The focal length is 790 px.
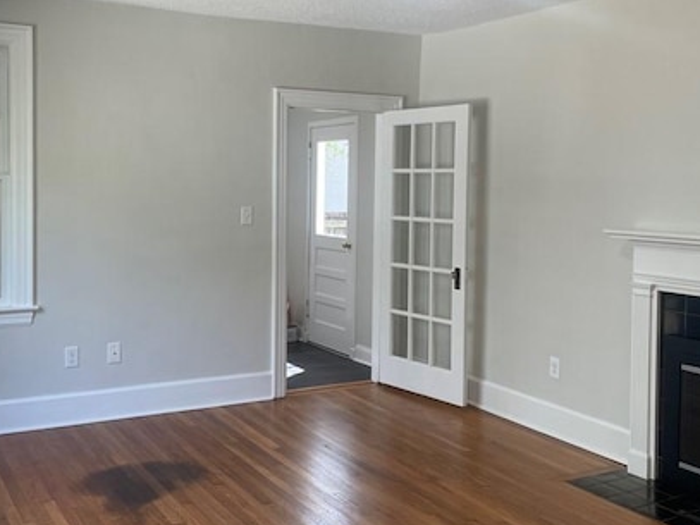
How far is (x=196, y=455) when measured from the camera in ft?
13.7

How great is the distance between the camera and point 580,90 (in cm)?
448

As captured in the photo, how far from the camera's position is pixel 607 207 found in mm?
4386

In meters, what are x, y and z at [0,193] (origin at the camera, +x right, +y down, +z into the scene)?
(-1.98, -0.39, 4.34)

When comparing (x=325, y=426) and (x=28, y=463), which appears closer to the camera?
(x=28, y=463)

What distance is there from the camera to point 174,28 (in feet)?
15.4

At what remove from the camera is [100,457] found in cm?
408

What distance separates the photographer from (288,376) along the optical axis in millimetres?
5982

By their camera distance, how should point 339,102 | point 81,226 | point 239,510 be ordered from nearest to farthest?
point 239,510, point 81,226, point 339,102

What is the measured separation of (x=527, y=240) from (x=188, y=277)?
2076mm

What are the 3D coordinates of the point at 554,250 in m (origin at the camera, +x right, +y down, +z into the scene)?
(1.17, -0.07, 4.70)

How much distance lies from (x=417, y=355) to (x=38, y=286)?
2.54 metres

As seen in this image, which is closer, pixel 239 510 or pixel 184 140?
pixel 239 510

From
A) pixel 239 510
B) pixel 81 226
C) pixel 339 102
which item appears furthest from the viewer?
pixel 339 102

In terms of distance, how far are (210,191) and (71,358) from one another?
130cm

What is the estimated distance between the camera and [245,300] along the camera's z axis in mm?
5112

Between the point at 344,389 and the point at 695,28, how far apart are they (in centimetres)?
312

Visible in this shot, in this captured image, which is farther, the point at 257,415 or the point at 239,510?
the point at 257,415

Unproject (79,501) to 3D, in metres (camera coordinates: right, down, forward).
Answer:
(-1.21, 1.07, 3.52)

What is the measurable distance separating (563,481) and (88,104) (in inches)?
128

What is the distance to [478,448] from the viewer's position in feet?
14.7

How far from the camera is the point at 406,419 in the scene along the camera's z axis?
4.95m

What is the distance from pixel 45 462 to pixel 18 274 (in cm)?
107
